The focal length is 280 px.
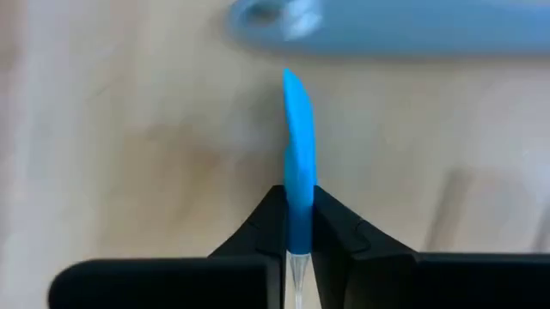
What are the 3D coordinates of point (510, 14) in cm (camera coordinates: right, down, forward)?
(8.4, -4.9, 9.8)

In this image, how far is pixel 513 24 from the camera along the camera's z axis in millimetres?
99

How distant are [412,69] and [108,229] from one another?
142mm

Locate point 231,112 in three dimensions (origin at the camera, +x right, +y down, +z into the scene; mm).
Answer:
(-17, -16, 112)

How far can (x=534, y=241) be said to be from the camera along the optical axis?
0.113 m

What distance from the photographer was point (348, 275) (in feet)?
0.201

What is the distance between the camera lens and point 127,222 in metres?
0.120

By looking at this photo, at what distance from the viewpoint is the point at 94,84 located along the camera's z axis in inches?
4.48

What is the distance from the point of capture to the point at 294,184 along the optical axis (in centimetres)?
9.5

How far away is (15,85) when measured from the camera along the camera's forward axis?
0.378 ft

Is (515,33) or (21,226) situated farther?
(21,226)

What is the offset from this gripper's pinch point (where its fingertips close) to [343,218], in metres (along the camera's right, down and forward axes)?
(0.009, 0.000, -0.032)

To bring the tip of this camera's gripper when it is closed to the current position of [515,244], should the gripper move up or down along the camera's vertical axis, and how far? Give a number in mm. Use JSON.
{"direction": "down", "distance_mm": 19}

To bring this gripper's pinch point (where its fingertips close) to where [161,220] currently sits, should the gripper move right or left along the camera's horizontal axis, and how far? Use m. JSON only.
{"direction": "left", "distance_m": 0.058}

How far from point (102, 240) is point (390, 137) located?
130mm

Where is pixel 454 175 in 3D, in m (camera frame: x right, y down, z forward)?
(0.072, 0.009, 0.111)

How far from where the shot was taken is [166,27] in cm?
11.0

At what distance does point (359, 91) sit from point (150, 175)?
0.092 meters

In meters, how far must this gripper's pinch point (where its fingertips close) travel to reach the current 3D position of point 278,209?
0.028

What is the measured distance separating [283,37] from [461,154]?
3.29 inches

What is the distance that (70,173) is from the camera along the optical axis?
0.390 feet

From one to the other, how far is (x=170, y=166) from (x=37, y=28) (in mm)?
77

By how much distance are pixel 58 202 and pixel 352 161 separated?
0.417ft

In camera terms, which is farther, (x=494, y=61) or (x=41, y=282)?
(x=41, y=282)
